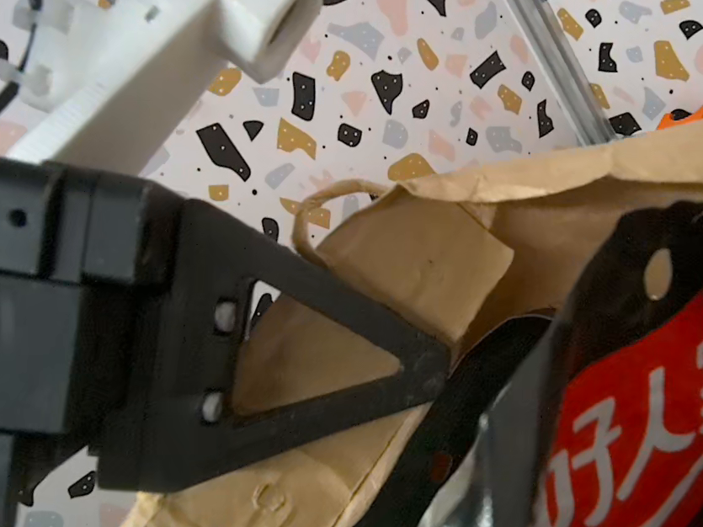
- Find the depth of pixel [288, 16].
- I'd say 161 mm.
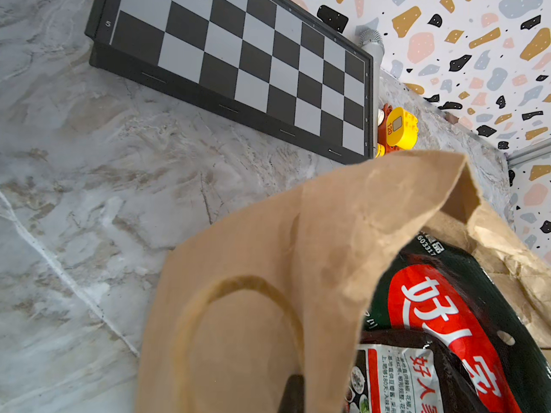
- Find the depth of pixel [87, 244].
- I'd say 289 mm.
